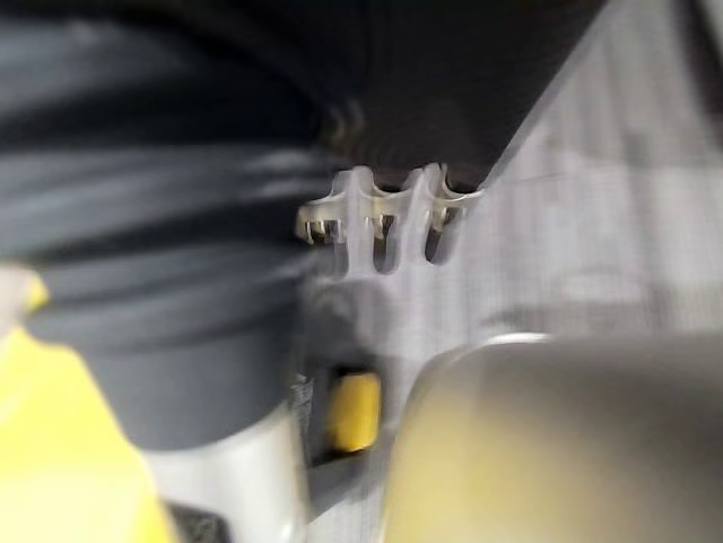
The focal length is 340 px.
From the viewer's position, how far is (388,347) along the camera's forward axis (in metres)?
0.64

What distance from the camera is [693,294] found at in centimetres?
48.5

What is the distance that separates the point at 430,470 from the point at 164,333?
0.14 meters

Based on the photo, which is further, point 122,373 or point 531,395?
point 531,395

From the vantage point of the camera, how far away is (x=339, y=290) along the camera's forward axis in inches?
27.86

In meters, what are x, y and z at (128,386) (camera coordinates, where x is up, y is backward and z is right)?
(-0.018, -0.063, -0.041)

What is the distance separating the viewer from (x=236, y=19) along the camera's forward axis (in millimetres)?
39

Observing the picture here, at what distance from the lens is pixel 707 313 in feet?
1.55

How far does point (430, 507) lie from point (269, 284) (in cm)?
13.8

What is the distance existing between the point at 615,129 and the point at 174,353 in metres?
0.77

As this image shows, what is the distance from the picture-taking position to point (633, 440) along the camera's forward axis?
15.4cm

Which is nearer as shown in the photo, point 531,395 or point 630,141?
point 531,395

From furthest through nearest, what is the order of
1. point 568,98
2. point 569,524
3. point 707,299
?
1. point 568,98
2. point 707,299
3. point 569,524

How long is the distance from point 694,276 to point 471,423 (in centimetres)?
55.6

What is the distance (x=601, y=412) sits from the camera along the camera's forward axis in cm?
16.3

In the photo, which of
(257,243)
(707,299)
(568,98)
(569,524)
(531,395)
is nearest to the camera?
(257,243)

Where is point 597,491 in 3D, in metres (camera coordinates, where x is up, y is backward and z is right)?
(-0.086, -0.143, 0.103)

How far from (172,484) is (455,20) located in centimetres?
13.2

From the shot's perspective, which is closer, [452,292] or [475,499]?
[475,499]

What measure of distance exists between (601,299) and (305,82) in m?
0.62

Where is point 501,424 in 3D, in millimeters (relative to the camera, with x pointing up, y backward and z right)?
(-64, -159, 69)

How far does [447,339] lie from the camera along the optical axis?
1.963 feet

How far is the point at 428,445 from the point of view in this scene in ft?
0.53
